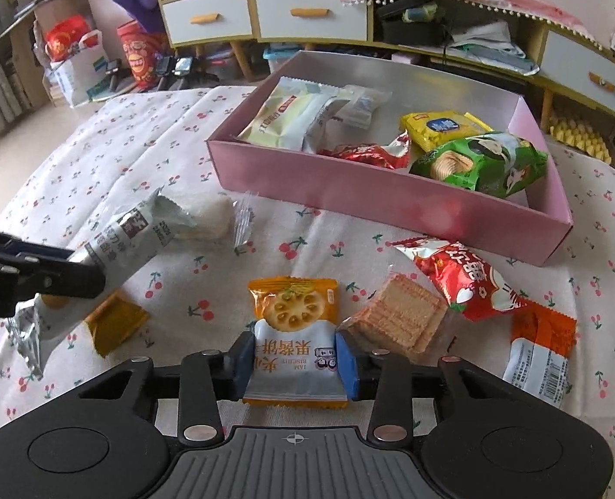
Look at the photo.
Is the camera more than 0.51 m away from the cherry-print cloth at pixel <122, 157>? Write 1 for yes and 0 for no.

0

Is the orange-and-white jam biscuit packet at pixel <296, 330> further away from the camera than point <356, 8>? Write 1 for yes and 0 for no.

0

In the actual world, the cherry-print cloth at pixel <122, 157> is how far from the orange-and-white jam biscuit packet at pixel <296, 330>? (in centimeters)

It's about 28.4 cm.

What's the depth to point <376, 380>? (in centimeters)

Roughly 8.7 cm.

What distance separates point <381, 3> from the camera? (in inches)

It's 29.0 in away.

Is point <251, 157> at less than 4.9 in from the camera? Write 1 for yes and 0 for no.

0

